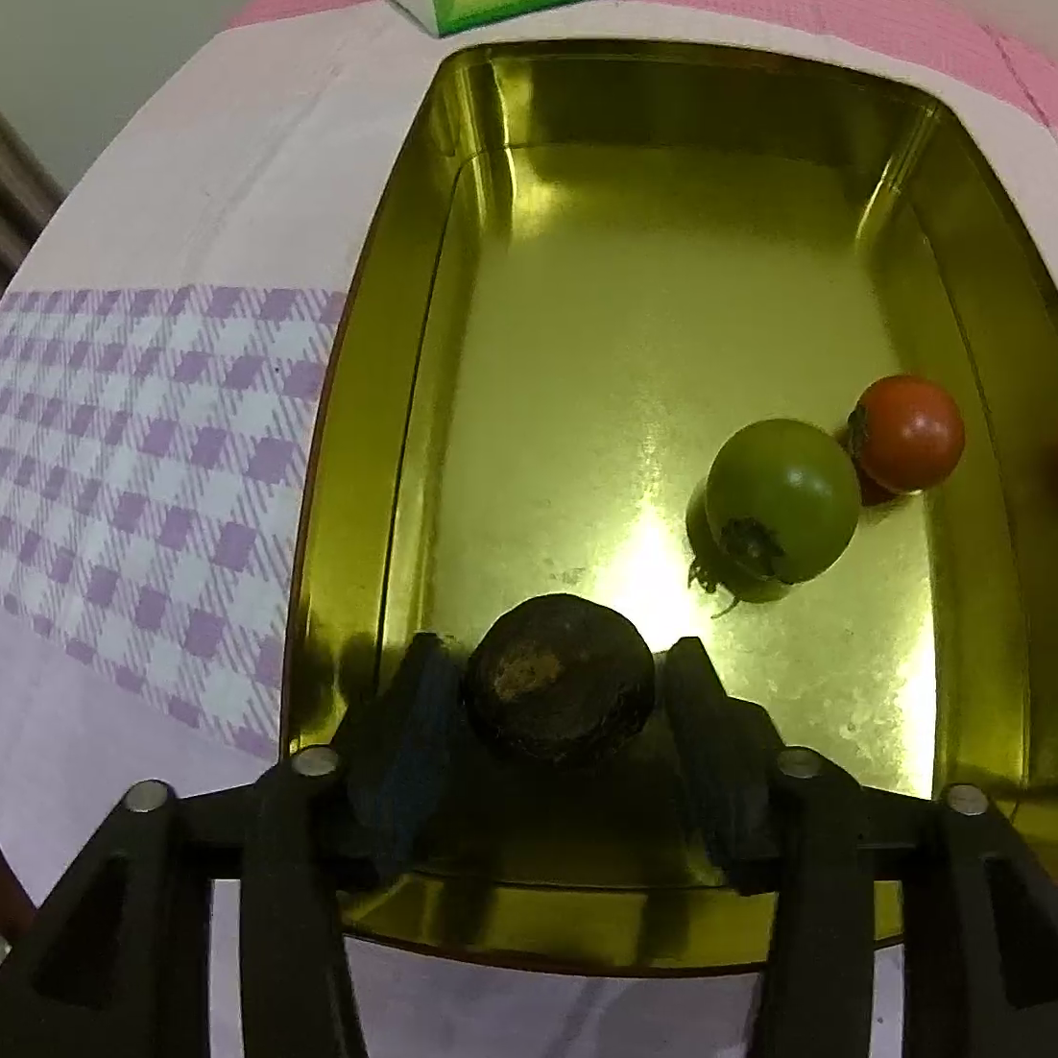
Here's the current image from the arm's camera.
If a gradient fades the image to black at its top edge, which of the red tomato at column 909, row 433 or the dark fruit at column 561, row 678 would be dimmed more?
the red tomato

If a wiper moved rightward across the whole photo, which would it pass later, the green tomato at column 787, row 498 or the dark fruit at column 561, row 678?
the green tomato

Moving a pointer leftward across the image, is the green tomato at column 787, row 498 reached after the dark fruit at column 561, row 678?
no

